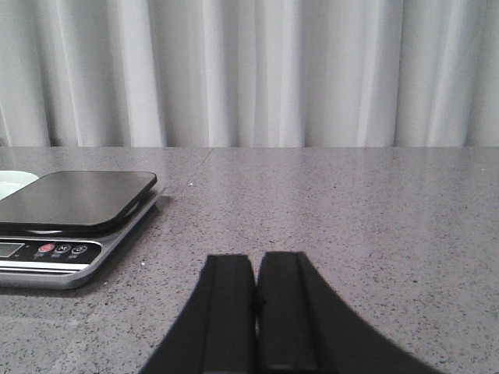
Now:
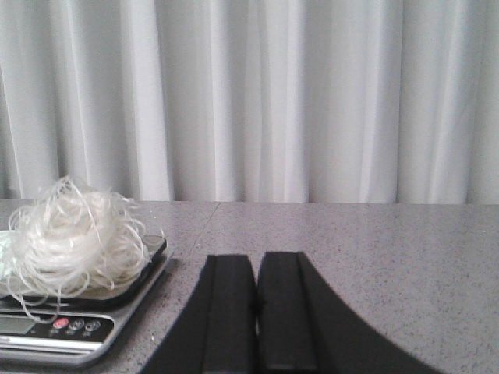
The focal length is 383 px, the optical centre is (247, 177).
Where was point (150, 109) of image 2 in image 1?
[139, 49]
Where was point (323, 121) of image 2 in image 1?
[320, 62]
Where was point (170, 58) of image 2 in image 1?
out of view
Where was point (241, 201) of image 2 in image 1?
[235, 146]
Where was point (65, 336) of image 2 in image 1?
[50, 259]
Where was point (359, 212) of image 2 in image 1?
[355, 155]
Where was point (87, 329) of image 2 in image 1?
[73, 252]
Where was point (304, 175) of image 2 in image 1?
[300, 120]
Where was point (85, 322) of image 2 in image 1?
[71, 247]
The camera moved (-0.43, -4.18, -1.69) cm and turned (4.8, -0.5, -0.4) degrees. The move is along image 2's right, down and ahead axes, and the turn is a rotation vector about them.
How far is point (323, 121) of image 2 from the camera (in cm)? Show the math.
Same point in image 1: (320, 62)
Lens distortion: small
Without the rotation = (320, 62) rotated by (-4.8, 0.5, 0.4) degrees = (323, 97)
Disparity in y = 97 - 121 = -24 px
Pixels from centre = 97 - 177 = -80 px
Depth = (focal length * move down - pixels from centre * move ahead) / disparity = (383 * (-4.18) - (-80) * (-1.69)) / (-24) = (-1600.94 - 135.2) / (-24) = -1736.14 / (-24) = 72.3 cm
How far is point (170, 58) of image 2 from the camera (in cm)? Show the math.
Same point in image 1: out of view, so can't triangulate
Depth by eye: about 71.7 cm
